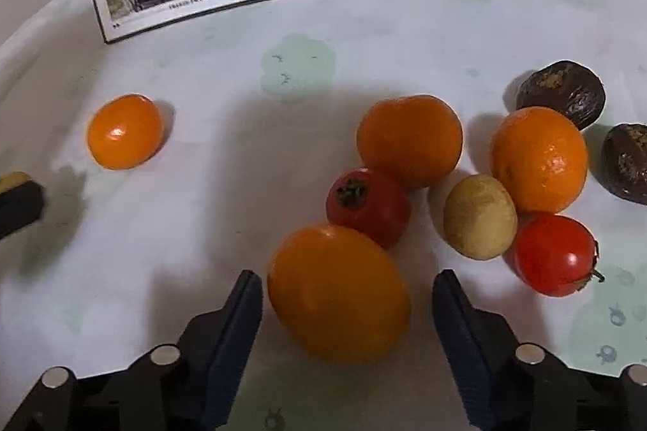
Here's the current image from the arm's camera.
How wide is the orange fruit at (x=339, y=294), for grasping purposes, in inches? My estimate is 1.7 in.
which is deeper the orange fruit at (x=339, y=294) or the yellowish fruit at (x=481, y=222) The yellowish fruit, I'd say.
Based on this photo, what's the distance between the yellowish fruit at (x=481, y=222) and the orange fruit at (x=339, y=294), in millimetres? My estimate is 52 mm.
